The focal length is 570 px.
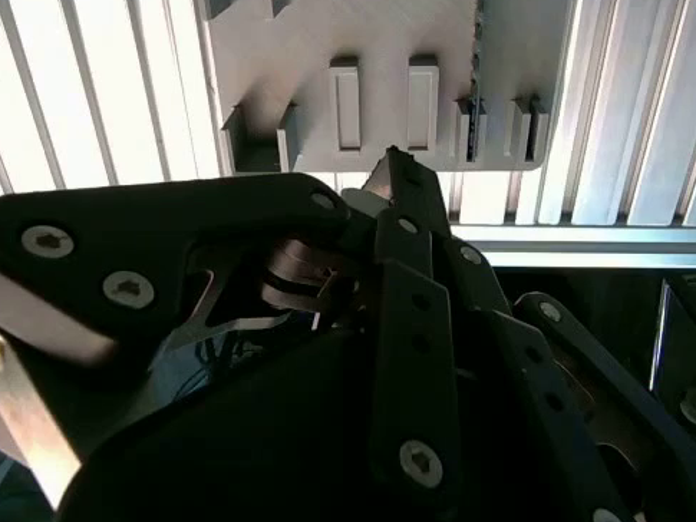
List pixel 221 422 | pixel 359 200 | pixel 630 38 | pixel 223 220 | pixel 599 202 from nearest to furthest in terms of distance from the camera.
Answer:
pixel 221 422 → pixel 223 220 → pixel 359 200 → pixel 630 38 → pixel 599 202

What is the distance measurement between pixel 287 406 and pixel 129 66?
334 millimetres

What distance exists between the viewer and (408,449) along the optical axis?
0.070 m

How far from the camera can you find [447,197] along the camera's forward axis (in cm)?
39.2

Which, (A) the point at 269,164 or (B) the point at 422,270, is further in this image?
(A) the point at 269,164

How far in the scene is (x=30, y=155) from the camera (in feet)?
1.283

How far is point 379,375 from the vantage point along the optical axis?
0.078m

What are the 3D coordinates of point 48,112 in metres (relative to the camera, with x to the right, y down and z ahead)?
(-0.197, -0.098, 0.372)

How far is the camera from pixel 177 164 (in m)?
0.390

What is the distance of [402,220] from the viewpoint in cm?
12.5

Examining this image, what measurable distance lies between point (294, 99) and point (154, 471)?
314 millimetres

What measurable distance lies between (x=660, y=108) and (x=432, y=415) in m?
0.347

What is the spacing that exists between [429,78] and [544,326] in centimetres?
24.3

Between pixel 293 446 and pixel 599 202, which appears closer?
pixel 293 446

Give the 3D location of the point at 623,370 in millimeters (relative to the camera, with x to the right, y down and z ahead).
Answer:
(56, 22, 115)

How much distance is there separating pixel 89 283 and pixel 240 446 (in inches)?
1.15

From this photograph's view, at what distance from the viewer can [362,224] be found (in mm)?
123

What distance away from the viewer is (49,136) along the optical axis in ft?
1.257

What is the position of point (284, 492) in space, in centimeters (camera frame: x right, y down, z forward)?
(-0.7, 2.7, 6.7)

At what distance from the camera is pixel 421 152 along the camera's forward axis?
0.355m

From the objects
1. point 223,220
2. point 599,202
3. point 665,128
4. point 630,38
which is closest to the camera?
point 223,220

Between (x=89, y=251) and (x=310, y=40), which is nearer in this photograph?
(x=89, y=251)

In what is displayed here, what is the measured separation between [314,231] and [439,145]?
0.267 m
